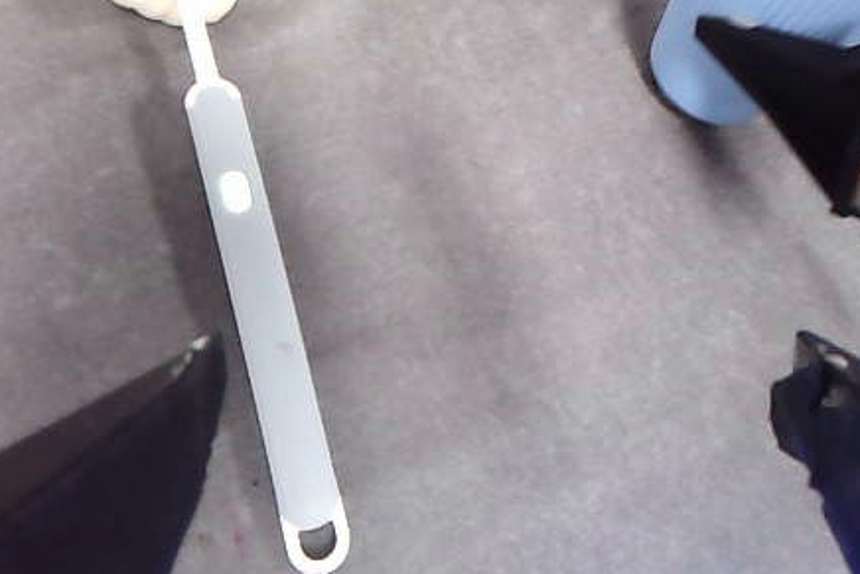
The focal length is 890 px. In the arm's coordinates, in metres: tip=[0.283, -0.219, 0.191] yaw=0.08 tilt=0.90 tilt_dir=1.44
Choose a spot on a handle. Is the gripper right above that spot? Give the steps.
Handle: at (306, 494)
Spot straight below the gripper: (360, 540)
Gap right in the picture ≈ -0.018 m
Gap up in the picture ≈ 0.011 m
Picture right, in the arm's axes = (cos(yaw), sin(yaw)) = (cos(0.08), sin(0.08)) = (0.997, 0.080)
Picture up, in the arm's axes = (-sin(yaw), cos(yaw)) = (-0.080, 0.997)
Move = gap right × picture right + gap up × picture up = -0.018 × (0.997, 0.080) + 0.011 × (-0.080, 0.997) = (-0.019, 0.010) m
Goal = tip + move = (0.283, -0.219) + (-0.019, 0.010) = (0.264, -0.209) m
Distance to move = √((-0.019)² + 0.010²) = 0.021 m
Lined up (within 0.02 m)? 0.021 ≥ 0.02, so no
